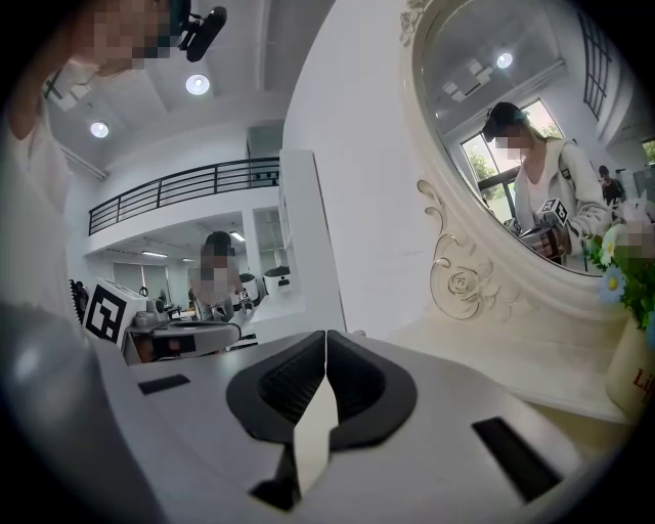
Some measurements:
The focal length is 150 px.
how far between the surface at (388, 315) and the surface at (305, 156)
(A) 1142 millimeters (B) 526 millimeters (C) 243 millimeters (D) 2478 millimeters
(A)
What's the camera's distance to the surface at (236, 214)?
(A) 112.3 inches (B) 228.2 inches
(A)
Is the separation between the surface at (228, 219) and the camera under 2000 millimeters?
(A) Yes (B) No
(B)
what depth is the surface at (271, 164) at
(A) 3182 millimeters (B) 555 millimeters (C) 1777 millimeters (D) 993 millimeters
(A)
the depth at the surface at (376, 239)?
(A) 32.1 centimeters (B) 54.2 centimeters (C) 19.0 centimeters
(B)
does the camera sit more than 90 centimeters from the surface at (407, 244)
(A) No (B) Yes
(A)
